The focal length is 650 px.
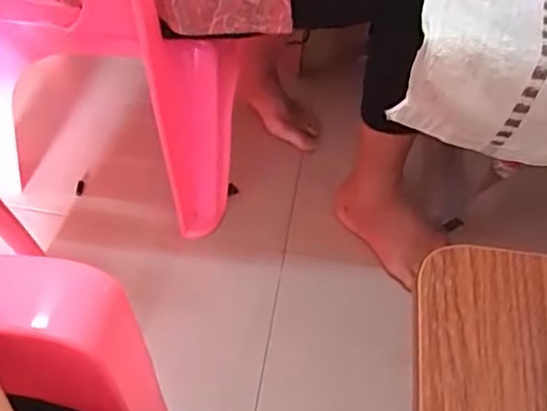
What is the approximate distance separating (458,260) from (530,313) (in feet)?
0.146

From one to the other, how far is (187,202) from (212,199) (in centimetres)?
3.6

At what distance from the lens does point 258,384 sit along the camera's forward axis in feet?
2.883

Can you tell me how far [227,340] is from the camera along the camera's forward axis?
0.899m

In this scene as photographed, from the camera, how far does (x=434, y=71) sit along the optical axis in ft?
1.650

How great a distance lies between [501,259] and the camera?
34.2cm

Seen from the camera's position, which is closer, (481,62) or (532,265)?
(532,265)

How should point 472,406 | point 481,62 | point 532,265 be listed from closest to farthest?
point 472,406 < point 532,265 < point 481,62

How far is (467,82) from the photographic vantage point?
0.504 meters

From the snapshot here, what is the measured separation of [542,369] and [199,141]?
618 mm

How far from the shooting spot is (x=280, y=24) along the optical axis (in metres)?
0.672

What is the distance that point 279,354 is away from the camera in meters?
0.895

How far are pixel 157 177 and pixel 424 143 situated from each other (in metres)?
0.404

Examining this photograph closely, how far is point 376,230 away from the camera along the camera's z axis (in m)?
0.938

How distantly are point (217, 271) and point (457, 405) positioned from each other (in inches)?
25.57

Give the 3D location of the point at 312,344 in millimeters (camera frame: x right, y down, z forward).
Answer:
(55, 196, 897)

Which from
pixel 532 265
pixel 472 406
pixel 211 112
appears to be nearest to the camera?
pixel 472 406

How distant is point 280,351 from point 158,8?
0.480m

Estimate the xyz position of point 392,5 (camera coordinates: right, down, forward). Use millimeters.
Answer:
(122, -203, 675)

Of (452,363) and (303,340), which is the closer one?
(452,363)

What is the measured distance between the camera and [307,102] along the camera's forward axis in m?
1.159

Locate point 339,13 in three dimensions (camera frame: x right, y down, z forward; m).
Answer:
(0.071, -0.203, 0.702)

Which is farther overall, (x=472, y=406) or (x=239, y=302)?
(x=239, y=302)
